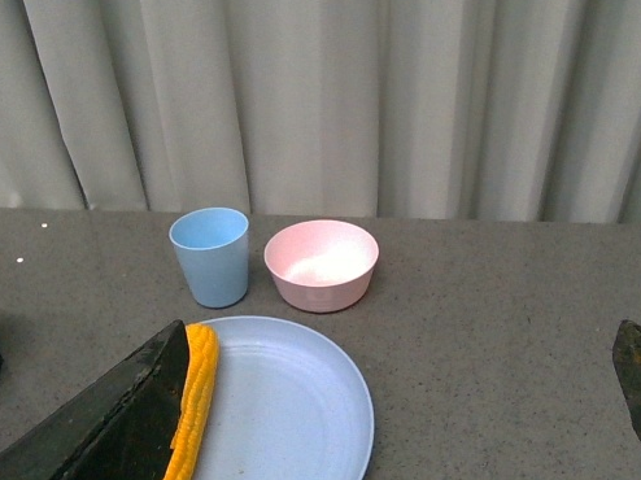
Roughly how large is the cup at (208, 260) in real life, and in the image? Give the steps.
Actual span ≈ 10.3 cm
Opposite edges: (208, 208), (208, 306)
Span in pixels = 306 - 208 = 98 px
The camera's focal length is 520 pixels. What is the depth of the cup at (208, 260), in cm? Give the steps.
Depth = focal length * actual span / span in pixels = 520 * 10.3 / 98 = 54.7 cm
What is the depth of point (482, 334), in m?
0.49
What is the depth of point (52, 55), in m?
0.57
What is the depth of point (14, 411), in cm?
42.6
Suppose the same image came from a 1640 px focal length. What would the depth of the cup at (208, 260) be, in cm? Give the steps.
Depth = focal length * actual span / span in pixels = 1640 * 10.3 / 98 = 172.4 cm
